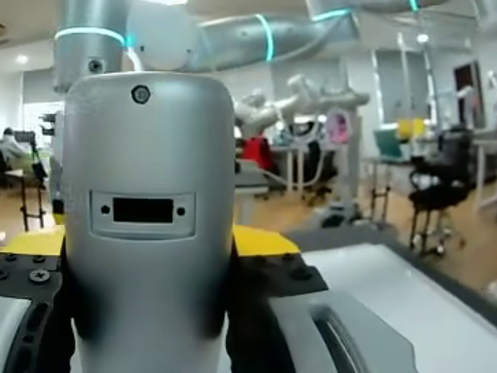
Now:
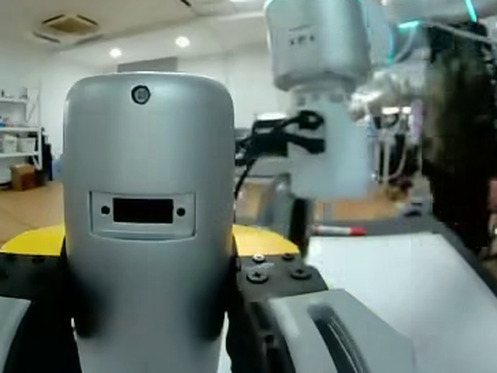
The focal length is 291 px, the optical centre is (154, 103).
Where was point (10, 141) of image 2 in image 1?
out of view
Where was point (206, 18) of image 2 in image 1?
hidden
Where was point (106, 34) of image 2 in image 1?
[12, 39]
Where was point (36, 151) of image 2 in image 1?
out of view
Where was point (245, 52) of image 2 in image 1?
hidden
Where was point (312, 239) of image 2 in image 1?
hidden
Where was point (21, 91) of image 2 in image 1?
out of view
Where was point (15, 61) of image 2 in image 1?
out of view
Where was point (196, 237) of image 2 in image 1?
on the gripper
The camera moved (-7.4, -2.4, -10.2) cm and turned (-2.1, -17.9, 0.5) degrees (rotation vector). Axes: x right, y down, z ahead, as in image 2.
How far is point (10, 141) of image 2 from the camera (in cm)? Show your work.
Match in image 1: out of view, so can't triangulate
Depth by eye ≈ 440.6 cm
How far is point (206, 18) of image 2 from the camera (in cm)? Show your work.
Match in image 1: hidden, so can't triangulate
Depth by eye ≈ 416.0 cm
